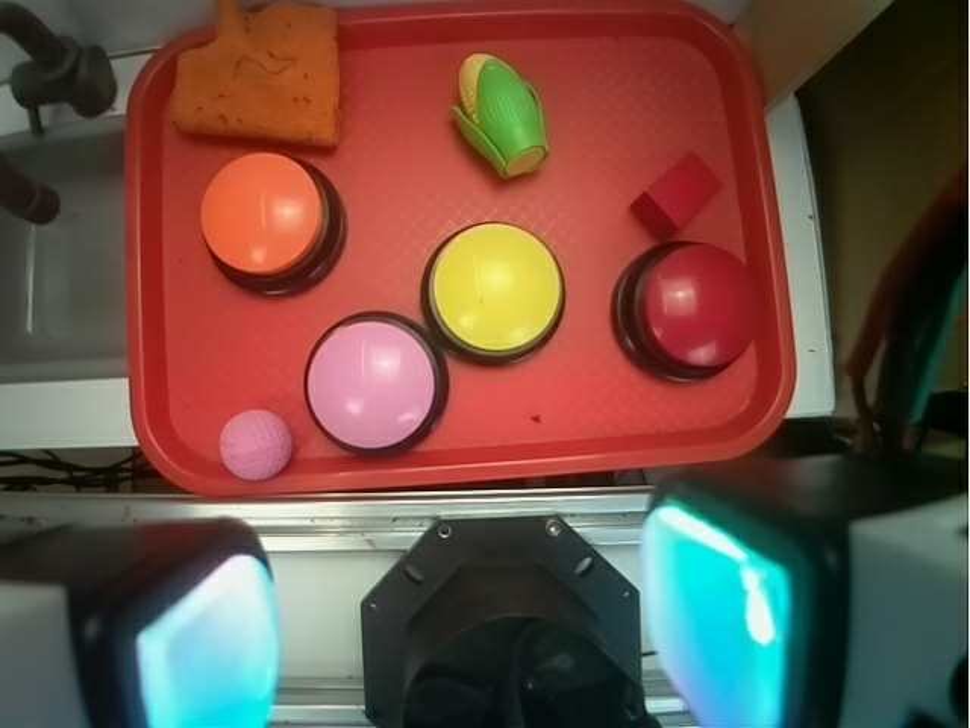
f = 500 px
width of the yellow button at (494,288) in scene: 8.1 cm.
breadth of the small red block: 3.3 cm.
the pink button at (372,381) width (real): 7.9 cm.
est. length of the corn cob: 7.5 cm.
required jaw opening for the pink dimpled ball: 4.0 cm.
